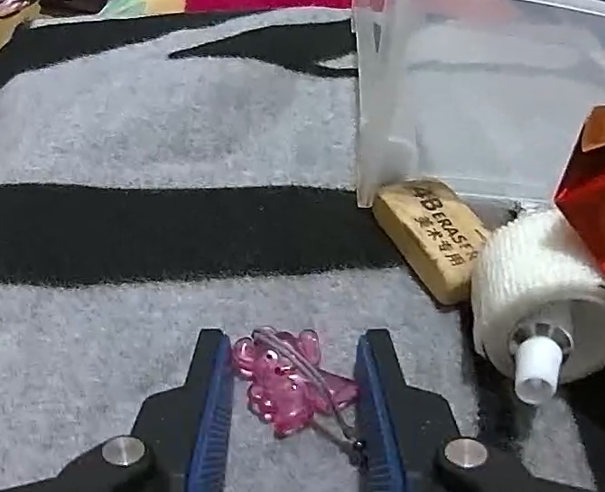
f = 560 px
From where the picture was taken, the eraser at <442, 240> is about 14.6 centimetres away.
Relative to the camera, pixel <92, 437> sits at a depth of 11.2 centimetres.
The 3D distance between the white gauze roll at <551, 294> and the pink translucent charm at <289, 394> comes to 6.2 centimetres.
